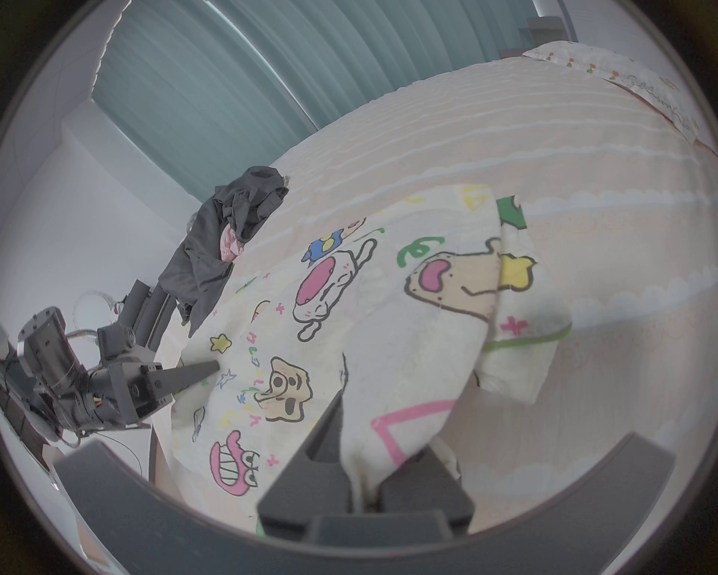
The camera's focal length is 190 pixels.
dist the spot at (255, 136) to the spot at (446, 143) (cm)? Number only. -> 166.0
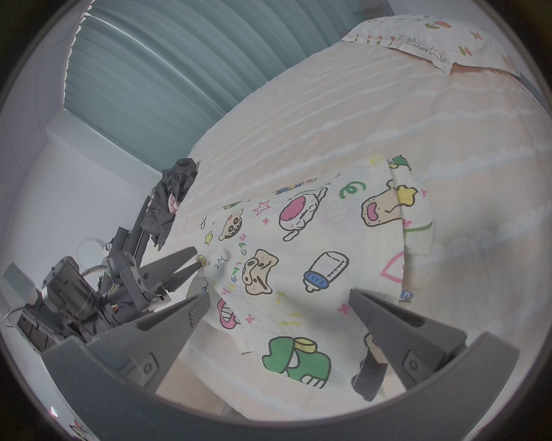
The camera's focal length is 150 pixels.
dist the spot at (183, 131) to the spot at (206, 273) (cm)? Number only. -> 198.5
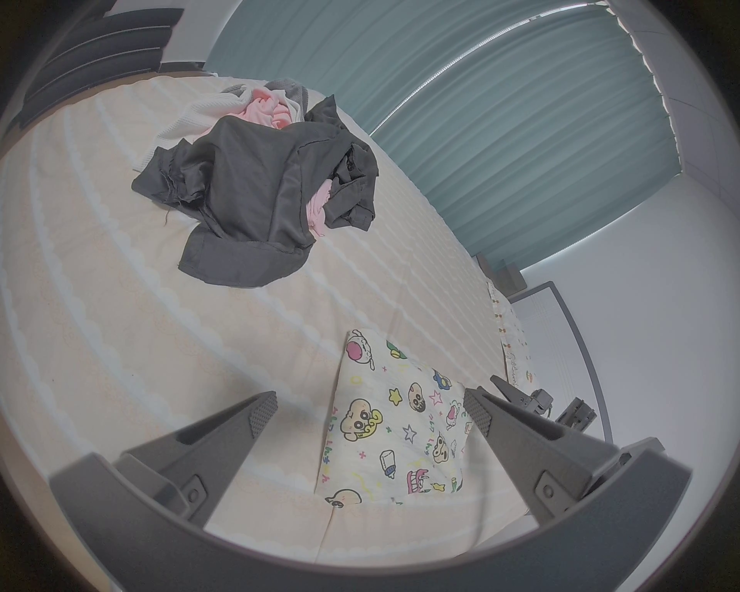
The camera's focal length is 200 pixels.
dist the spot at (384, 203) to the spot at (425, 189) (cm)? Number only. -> 95.9
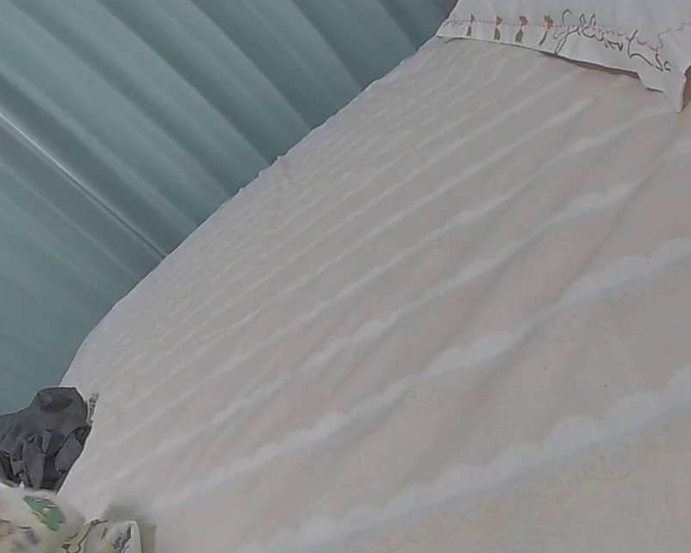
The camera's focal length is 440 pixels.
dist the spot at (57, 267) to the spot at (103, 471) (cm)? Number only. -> 152.0
